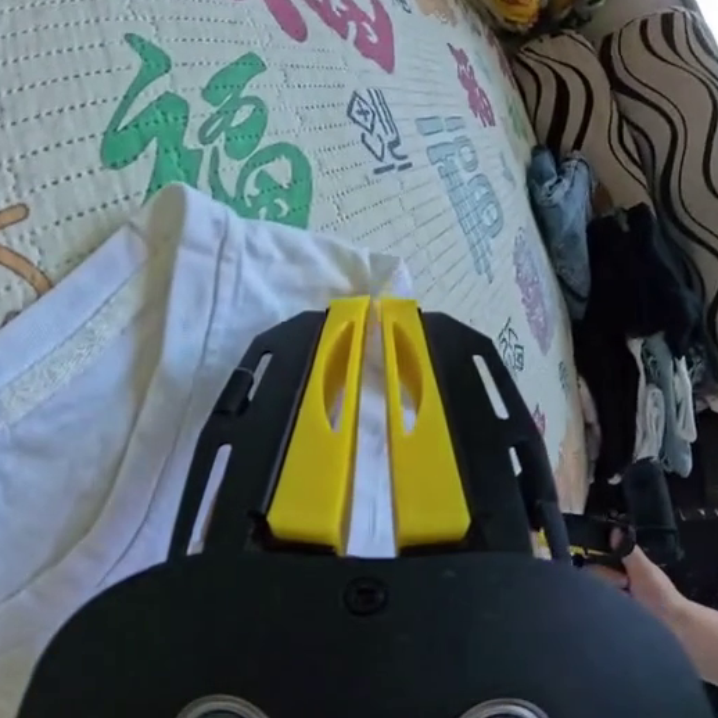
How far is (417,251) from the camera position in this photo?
28.2cm

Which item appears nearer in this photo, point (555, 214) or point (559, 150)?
point (555, 214)

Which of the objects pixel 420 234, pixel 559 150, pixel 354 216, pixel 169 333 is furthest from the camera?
pixel 559 150

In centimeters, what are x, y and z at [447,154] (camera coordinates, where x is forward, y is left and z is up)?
(34.3, -8.7, 19.9)

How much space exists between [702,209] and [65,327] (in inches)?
43.64

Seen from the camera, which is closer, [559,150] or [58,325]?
[58,325]

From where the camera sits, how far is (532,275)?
1.679ft

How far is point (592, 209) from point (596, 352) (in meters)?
0.292

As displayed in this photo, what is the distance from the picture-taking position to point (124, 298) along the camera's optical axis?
13.0cm

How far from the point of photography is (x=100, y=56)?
0.371 feet

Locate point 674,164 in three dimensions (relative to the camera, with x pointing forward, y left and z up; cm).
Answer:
(64.8, -74.1, 42.3)

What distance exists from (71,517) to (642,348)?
2.736ft

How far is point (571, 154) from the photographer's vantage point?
678 mm

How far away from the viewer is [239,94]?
16.7cm

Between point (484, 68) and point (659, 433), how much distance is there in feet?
2.511

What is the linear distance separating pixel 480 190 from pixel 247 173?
1.030 feet

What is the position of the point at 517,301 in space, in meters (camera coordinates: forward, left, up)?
(0.441, -0.190, 0.065)

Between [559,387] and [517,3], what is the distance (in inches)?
29.73

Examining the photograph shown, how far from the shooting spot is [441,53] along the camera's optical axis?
0.383 metres

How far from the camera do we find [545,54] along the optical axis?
2.144 ft

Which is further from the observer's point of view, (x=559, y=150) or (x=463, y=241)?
(x=559, y=150)

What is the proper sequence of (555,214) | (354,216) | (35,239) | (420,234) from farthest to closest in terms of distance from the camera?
(555,214) > (420,234) > (354,216) > (35,239)

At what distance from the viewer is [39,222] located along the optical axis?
0.107m
